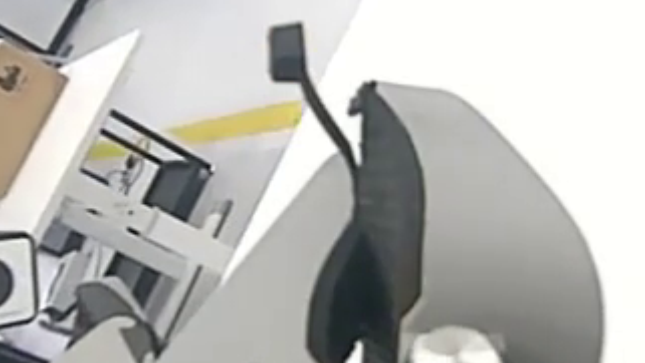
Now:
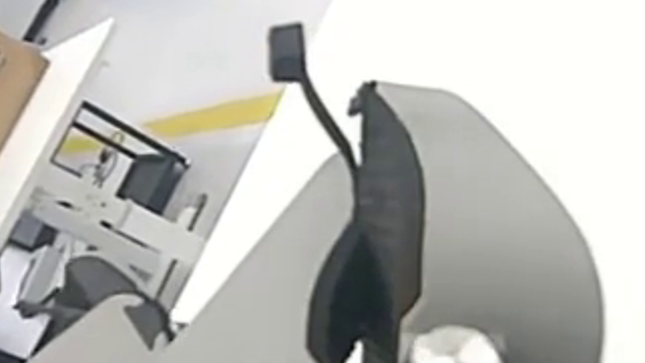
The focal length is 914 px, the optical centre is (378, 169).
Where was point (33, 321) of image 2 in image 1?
[60, 330]
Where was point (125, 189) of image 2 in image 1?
[151, 196]
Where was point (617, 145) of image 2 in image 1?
[639, 159]
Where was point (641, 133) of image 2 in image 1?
out of view
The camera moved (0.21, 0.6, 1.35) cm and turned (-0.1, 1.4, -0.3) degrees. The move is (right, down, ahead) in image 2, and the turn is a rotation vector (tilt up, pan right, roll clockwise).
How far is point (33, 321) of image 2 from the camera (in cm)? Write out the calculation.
Match in image 1: (60, 330)
Lens distortion: small
Without the rotation = (60, 330) rotated by (0.1, -1.4, 0.3) degrees = (34, 328)
Disparity in y = 328 − 321 = 7 px, too small to triangulate
Estimated depth ≈ 233.5 cm
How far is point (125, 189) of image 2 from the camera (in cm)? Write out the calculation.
Match in image 1: (151, 196)
Lens distortion: small
Without the rotation = (151, 196) rotated by (0.1, -1.4, 0.3) degrees = (127, 193)
Disparity in y = 193 − 189 = 4 px, too small to triangulate
Estimated depth ≈ 240.6 cm
